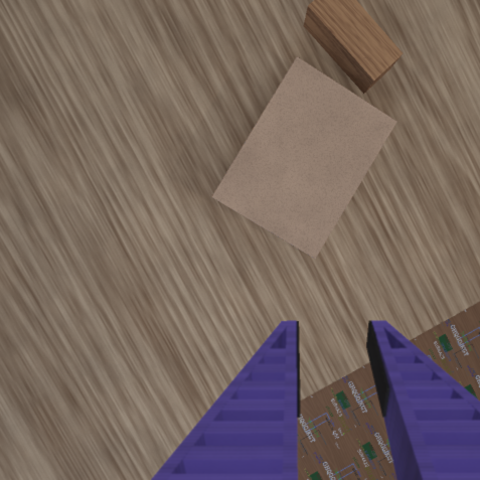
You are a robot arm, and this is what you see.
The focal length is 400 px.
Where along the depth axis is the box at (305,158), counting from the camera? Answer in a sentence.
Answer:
The camera is 36.8 cm from the box at (305,158).
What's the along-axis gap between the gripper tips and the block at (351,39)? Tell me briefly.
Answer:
Roughly 33.2 cm ahead of the tips.
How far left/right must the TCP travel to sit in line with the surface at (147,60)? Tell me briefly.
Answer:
Close to 15.3 cm to the left.
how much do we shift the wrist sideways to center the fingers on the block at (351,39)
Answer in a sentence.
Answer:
I'd say 4.4 cm to the right.
